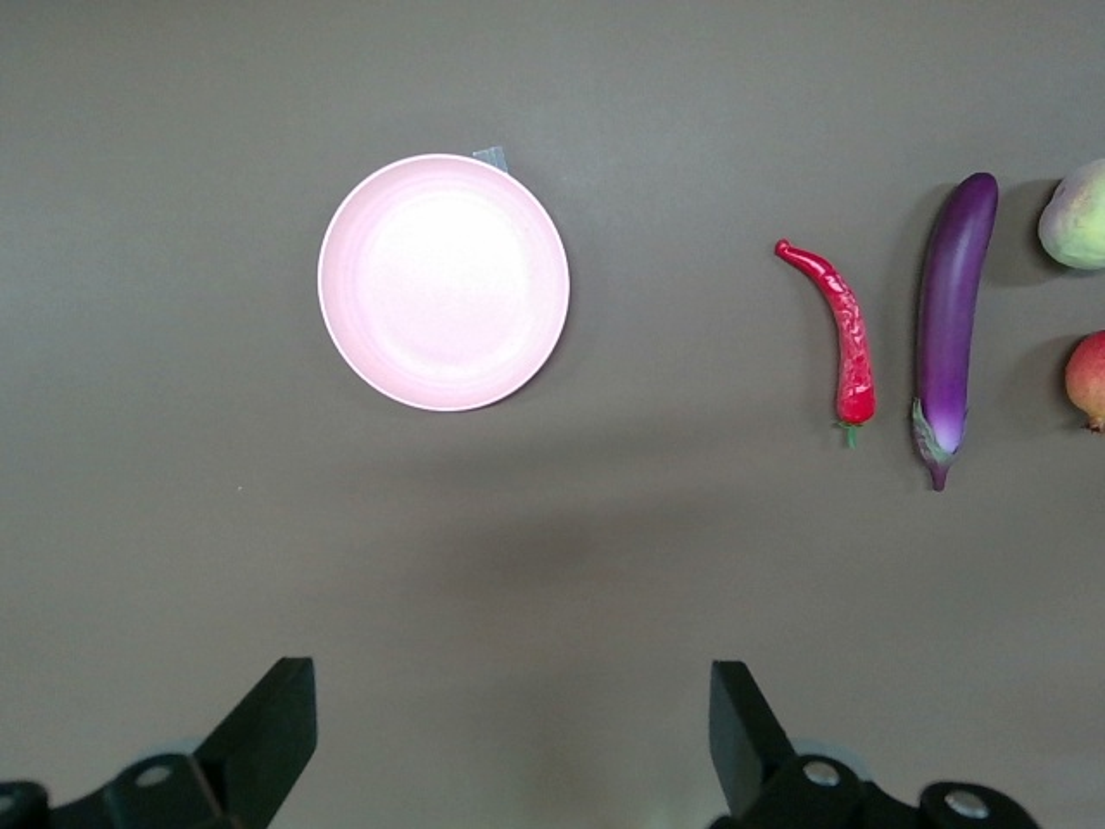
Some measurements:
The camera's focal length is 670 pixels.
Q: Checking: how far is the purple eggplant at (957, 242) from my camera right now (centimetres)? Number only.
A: 50.3
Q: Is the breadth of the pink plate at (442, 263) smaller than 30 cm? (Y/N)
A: Y
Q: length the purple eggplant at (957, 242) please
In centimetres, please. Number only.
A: 22.6
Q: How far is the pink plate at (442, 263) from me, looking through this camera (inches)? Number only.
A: 21.0
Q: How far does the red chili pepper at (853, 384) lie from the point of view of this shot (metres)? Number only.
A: 0.537
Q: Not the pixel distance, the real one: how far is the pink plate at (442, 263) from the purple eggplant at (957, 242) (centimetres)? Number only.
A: 39.6
